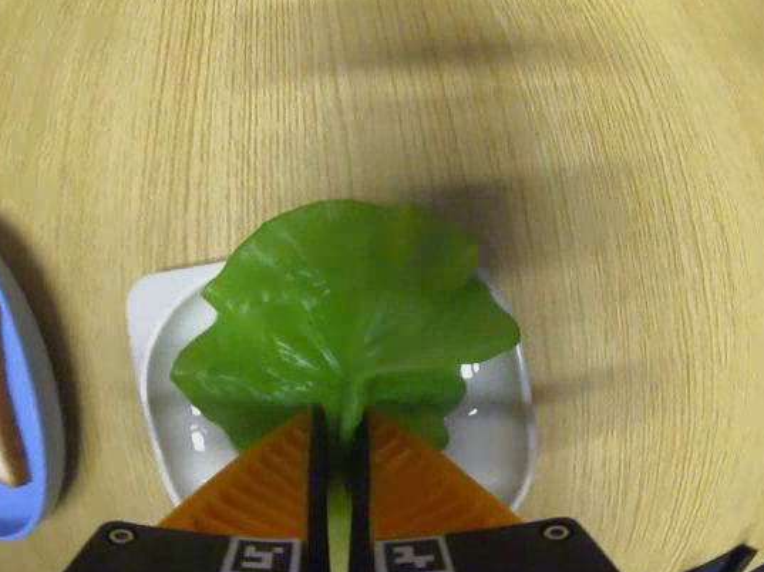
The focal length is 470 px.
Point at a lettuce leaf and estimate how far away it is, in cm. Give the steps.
Position in the image: (302, 322)
Endpoints: (215, 322), (518, 330)
Span in the image = √((518 - 215)² + (330 - 322)²) = 303 px
True span ≈ 10.7 cm
Depth = focal length × true span / span in the image = 470 × 10.7 / 303 = 16.6 cm
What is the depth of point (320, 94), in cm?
19.8
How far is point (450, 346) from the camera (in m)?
0.146
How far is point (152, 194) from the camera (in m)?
0.195
